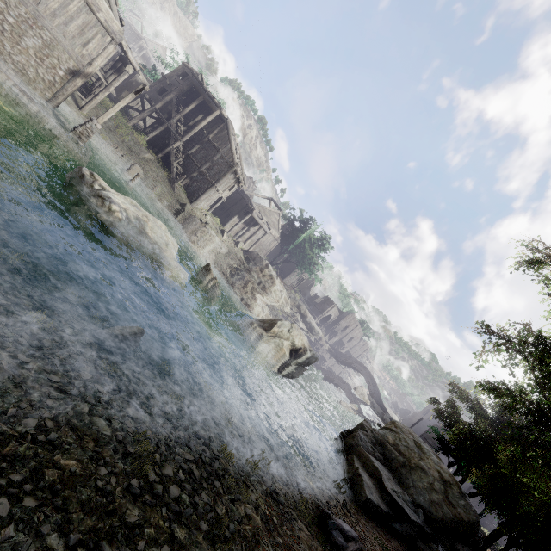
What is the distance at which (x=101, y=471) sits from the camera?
3693mm

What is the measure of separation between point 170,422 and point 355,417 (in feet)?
93.6

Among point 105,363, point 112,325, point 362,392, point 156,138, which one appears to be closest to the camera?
point 105,363

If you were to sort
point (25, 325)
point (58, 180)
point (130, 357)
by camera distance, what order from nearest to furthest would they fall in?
1. point (25, 325)
2. point (130, 357)
3. point (58, 180)

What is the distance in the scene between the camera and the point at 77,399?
446cm

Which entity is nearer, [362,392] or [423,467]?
[423,467]

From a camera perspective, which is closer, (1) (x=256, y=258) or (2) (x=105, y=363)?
(2) (x=105, y=363)

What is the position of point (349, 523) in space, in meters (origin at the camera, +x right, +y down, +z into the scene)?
(2.23, 7.50, 8.34)

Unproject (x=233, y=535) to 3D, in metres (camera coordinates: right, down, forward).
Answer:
(-0.64, 3.96, 4.20)

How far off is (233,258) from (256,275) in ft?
13.1

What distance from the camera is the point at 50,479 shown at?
10.3 ft

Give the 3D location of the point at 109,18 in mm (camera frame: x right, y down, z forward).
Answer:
(-9061, -14050, 15062)

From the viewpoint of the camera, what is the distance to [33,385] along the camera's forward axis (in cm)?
407

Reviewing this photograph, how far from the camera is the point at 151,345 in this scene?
842 centimetres

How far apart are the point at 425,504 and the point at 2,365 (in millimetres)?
16862

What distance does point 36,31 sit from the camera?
14078 millimetres

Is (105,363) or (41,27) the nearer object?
(105,363)

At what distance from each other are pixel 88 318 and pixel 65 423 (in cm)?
349

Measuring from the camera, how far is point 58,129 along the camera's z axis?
1455cm

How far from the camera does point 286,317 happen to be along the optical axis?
43531mm

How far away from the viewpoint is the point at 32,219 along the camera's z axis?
28.0 feet

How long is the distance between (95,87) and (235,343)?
76.2 feet

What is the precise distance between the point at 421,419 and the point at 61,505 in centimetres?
5533
